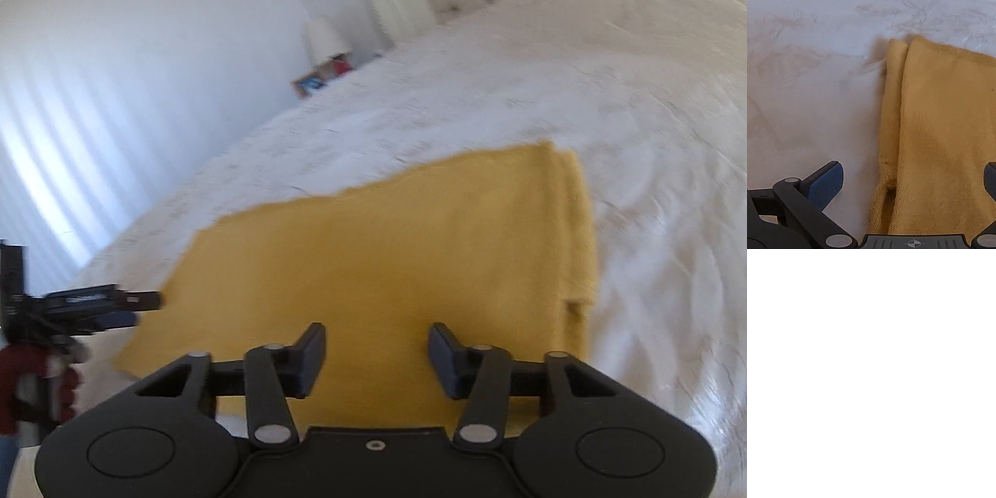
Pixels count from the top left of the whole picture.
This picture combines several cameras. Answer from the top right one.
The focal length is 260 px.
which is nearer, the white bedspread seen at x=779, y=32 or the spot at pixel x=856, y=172 spot at pixel x=856, y=172
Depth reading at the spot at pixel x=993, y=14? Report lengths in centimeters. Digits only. 39.4
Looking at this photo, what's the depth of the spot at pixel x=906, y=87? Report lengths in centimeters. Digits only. 22.4
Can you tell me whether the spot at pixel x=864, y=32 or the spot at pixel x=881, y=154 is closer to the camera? spot at pixel x=881, y=154
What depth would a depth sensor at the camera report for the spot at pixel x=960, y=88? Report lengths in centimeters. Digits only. 23.8
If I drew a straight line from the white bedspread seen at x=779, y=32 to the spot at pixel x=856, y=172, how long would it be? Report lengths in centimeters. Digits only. 19.9
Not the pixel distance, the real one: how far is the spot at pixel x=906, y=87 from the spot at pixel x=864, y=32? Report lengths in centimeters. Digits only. 10.6
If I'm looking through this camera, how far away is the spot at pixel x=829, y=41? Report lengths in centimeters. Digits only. 26.9
